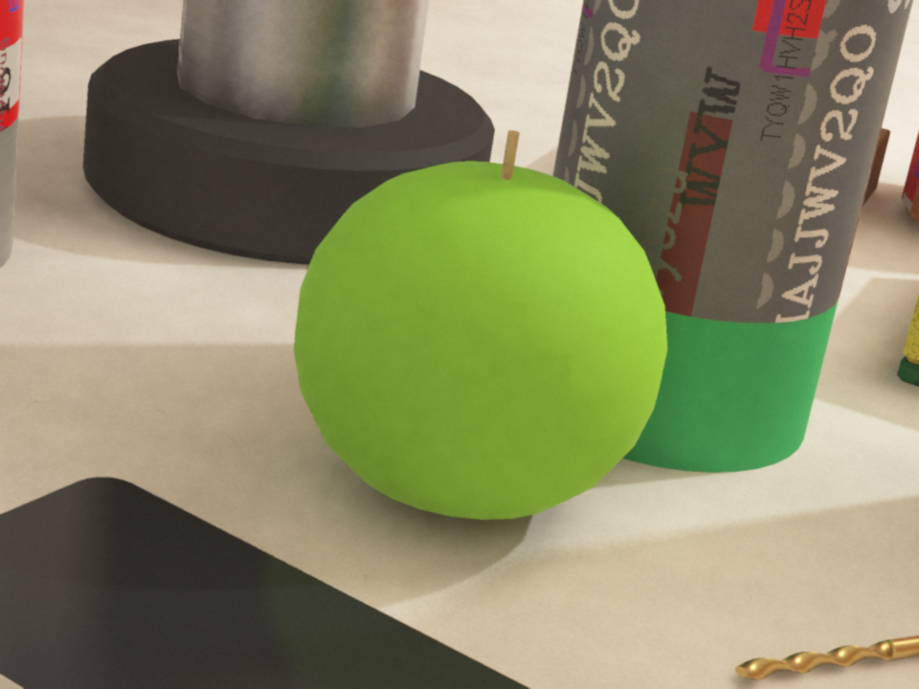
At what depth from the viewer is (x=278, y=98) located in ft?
1.709

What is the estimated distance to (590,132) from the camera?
1.365 ft

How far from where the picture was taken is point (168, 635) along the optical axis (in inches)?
12.60

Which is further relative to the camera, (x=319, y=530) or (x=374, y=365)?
(x=319, y=530)

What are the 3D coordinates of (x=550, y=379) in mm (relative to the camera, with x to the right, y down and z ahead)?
(18, 7, 353)

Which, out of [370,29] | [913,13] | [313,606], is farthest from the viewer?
[913,13]

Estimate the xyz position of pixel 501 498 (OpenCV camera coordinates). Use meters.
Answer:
(0.009, 0.032, 0.367)

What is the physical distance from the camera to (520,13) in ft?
2.820

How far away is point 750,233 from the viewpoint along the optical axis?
0.406m

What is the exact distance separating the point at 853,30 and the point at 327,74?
0.179 meters

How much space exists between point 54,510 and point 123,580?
0.029 m

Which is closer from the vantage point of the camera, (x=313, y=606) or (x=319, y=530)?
(x=313, y=606)

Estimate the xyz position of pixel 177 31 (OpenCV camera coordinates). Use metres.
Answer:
(-0.117, -0.131, 0.738)

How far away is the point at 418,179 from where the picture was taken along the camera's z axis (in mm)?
375

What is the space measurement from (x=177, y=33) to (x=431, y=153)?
0.249 metres

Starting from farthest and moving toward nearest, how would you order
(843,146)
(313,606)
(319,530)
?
1. (843,146)
2. (319,530)
3. (313,606)

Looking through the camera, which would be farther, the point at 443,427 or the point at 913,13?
the point at 913,13

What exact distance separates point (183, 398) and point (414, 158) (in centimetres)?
12.4

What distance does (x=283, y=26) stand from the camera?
51.2cm

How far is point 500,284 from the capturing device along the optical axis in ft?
1.152

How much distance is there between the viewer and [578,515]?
0.402 meters

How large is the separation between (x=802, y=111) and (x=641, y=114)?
3.6 centimetres

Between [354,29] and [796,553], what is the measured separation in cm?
21.1
